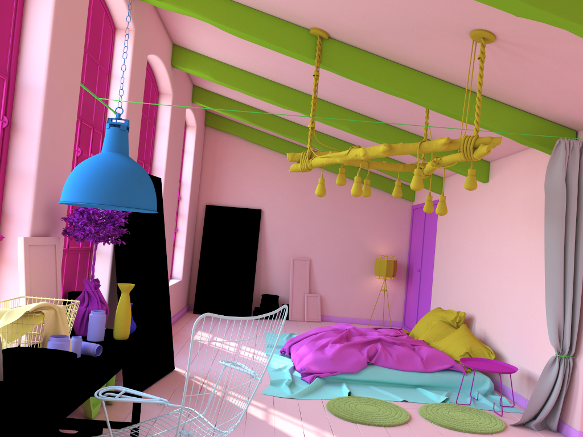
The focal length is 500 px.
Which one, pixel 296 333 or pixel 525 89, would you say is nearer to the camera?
pixel 525 89

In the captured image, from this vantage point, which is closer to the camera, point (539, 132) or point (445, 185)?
point (539, 132)

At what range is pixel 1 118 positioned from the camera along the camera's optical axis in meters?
3.18

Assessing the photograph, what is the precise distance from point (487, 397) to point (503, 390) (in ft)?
1.07

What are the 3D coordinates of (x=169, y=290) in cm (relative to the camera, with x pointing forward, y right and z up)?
(824, -198, -108)

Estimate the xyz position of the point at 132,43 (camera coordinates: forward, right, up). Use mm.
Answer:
(5106, -1604, 1829)

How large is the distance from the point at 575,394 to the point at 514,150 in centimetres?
291

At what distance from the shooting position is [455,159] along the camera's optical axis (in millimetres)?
4144

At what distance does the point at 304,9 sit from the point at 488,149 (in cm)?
209

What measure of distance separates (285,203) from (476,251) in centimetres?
444

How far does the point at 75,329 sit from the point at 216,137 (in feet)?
24.4

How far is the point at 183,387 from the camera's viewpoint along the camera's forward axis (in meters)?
5.21

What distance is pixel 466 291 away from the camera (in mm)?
7429

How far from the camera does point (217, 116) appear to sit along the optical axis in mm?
10409

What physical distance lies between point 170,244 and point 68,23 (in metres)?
4.75

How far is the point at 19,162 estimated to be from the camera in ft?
10.7

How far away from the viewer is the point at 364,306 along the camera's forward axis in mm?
10564

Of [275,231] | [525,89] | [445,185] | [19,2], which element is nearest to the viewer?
[19,2]

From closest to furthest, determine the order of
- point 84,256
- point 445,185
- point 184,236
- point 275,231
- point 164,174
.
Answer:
point 84,256
point 164,174
point 445,185
point 184,236
point 275,231

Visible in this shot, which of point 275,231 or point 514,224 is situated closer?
point 514,224

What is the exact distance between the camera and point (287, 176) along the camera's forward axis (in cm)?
1057

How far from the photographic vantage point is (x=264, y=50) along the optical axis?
590 cm

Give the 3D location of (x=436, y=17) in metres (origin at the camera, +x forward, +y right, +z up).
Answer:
(3.89, 1.12, 1.60)
